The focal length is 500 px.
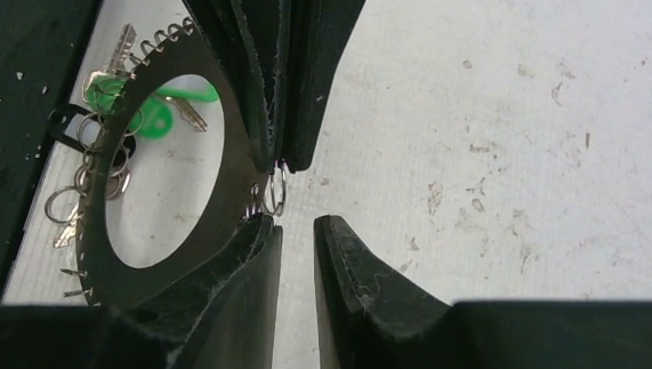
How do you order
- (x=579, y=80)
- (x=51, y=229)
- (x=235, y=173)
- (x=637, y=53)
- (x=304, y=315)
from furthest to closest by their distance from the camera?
(x=637, y=53) → (x=579, y=80) → (x=304, y=315) → (x=51, y=229) → (x=235, y=173)

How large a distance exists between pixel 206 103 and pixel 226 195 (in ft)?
0.42

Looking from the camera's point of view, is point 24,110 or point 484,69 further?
point 484,69

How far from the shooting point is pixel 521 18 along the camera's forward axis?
1.227 ft

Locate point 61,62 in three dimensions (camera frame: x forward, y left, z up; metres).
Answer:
(0.266, 0.147, 0.068)

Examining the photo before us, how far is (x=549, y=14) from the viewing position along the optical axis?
384 mm

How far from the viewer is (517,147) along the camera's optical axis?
351 millimetres

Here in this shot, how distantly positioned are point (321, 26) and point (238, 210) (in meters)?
0.07

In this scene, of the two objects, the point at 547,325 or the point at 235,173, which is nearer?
the point at 547,325

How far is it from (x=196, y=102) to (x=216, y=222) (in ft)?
0.43

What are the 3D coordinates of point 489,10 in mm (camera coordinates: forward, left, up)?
(366, -121, 129)

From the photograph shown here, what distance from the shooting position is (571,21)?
389 mm

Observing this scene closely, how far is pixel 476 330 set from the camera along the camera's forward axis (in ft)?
0.11

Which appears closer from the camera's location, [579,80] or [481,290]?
[481,290]

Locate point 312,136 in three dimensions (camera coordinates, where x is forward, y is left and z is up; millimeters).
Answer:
(151, 4, 15)

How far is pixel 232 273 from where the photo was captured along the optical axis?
96 millimetres

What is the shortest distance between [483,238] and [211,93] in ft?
0.64

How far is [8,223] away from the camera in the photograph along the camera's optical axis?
0.804 feet

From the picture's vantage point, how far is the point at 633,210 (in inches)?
14.71

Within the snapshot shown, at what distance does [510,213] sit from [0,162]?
30.9cm

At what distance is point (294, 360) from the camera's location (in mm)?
278

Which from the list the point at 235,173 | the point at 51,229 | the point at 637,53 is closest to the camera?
the point at 235,173

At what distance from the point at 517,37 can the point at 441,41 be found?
0.07 m
